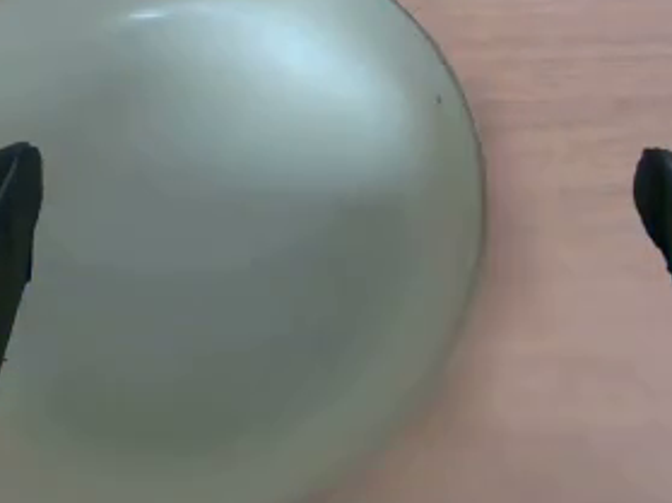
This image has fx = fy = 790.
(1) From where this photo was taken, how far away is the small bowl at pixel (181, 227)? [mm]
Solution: 221 millimetres
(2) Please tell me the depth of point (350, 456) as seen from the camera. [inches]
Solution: 7.6 inches
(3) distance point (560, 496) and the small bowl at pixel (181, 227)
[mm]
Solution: 120 millimetres
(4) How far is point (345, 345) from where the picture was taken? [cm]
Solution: 20.6 centimetres
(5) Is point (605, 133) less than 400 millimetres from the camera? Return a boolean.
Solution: true
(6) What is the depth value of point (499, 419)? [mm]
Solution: 213 millimetres
